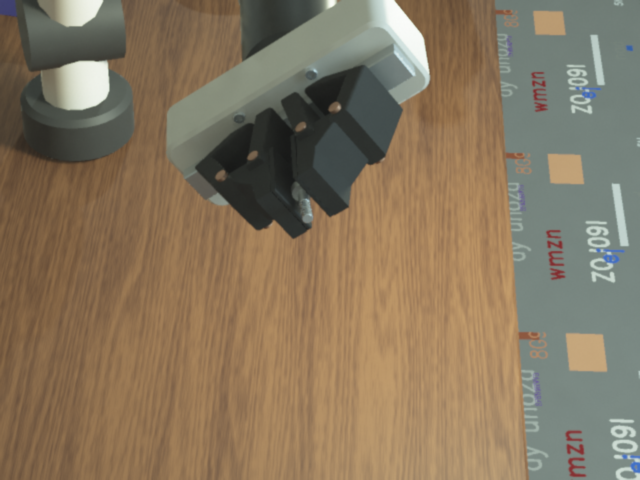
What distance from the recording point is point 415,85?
71.5cm

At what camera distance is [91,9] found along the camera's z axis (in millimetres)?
1209

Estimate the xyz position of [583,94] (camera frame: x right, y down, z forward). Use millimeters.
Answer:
(384, -212, 2722)

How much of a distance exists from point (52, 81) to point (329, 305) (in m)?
0.253

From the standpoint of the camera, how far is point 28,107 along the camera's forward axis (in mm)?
1263

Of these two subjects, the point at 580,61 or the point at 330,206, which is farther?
the point at 580,61

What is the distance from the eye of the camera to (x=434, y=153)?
1285 millimetres

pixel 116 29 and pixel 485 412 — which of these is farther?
pixel 116 29

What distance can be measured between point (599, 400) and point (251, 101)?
61.67 inches

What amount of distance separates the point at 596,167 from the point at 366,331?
4.902ft

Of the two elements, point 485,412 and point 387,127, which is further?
point 485,412

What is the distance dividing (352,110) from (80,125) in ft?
1.949

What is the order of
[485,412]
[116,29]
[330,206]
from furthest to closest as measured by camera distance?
1. [116,29]
2. [485,412]
3. [330,206]

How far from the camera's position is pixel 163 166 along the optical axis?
1269 mm

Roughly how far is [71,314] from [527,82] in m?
1.683

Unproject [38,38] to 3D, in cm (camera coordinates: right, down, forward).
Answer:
(-18.3, -13.1, 121.0)

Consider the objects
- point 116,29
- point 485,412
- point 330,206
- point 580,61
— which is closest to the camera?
point 330,206

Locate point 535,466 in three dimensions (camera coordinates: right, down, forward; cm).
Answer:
(24.6, 25.9, 213.5)

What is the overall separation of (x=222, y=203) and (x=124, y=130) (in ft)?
1.770

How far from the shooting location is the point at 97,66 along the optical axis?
4.096 ft

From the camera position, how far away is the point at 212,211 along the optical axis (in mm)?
1231

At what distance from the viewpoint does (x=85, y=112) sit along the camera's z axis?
1.257 metres

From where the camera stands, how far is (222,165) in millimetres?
719
